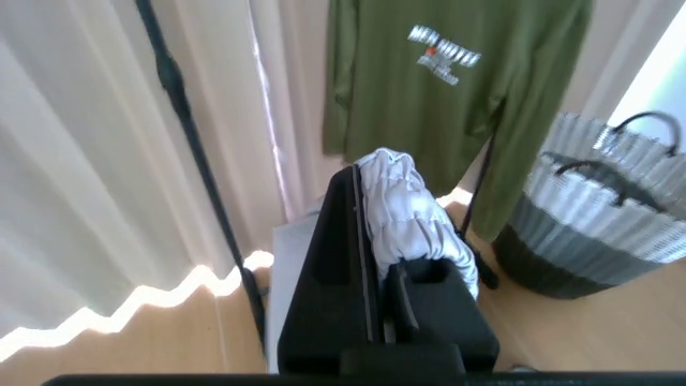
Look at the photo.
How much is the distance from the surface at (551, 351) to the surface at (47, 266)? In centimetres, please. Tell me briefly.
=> 148.5cm or so.
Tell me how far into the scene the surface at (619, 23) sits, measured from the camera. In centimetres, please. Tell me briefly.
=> The surface at (619, 23) sits about 101.4cm away.
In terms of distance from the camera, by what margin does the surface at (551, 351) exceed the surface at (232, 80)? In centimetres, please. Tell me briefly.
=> The surface at (551, 351) is farther by 26.1cm.
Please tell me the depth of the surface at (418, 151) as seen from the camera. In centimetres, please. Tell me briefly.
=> The camera is 92.5cm from the surface at (418, 151).
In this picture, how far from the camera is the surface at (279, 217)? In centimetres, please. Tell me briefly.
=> Around 114.8cm.
